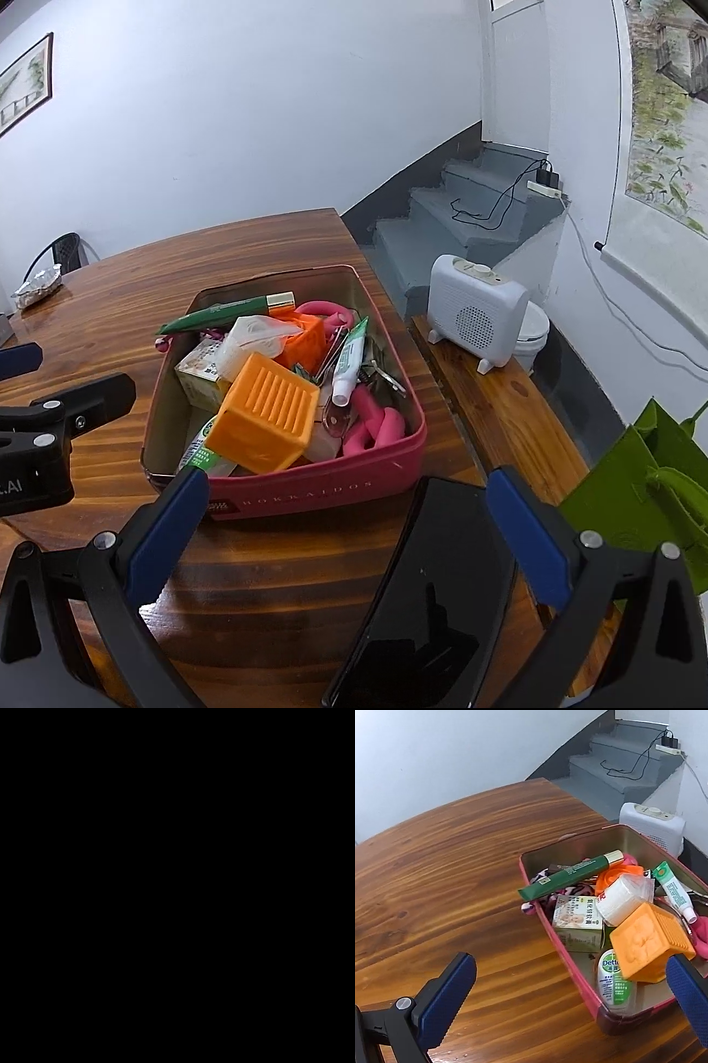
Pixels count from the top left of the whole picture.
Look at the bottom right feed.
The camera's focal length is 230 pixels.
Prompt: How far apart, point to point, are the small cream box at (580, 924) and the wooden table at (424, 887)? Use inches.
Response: 12.0

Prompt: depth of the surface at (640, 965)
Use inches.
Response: 6.7

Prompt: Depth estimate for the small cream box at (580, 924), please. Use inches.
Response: 8.5

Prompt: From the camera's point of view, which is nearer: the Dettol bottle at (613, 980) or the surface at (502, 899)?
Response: Dettol bottle at (613, 980)

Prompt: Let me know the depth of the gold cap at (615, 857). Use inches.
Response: 9.7

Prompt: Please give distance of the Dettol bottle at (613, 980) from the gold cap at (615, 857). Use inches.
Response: 5.3

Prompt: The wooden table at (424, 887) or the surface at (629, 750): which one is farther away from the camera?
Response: surface at (629, 750)

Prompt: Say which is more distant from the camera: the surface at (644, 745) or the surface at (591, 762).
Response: surface at (591, 762)

